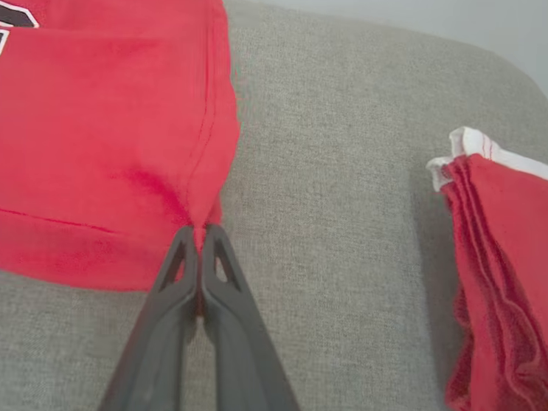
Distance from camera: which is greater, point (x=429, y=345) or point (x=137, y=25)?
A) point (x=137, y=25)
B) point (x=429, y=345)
A) point (x=137, y=25)

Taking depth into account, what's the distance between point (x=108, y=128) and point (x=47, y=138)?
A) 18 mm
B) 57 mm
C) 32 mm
C) 32 mm

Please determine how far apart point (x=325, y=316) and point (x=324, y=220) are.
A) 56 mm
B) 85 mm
A) 56 mm

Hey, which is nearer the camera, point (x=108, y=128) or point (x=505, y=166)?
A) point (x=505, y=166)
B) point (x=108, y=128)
B) point (x=108, y=128)

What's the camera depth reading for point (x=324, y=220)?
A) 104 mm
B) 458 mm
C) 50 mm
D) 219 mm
D) 219 mm

